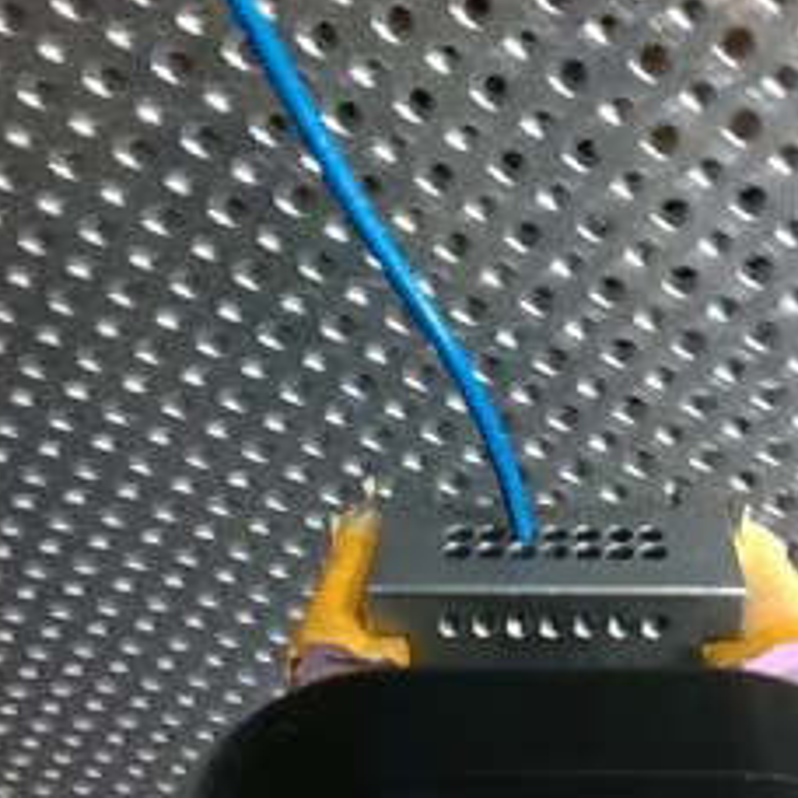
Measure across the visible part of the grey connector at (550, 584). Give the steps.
Real size ≈ 4.2 cm
Opposite edges: (370, 570), (743, 599)
Size in the image = √((743 − 370)² + (599 − 570)²) = 374 px
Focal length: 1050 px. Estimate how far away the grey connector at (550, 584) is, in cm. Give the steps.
Distance = focal length × real size / size in the image = 1050 × 4.2 / 374 = 11.8 cm
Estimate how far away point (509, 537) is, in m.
0.122
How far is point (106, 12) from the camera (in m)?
0.266
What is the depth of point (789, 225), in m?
0.276
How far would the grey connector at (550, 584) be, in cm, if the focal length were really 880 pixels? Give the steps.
Distance = focal length × real size / size in the image = 880 × 4.2 / 374 = 9.9 cm
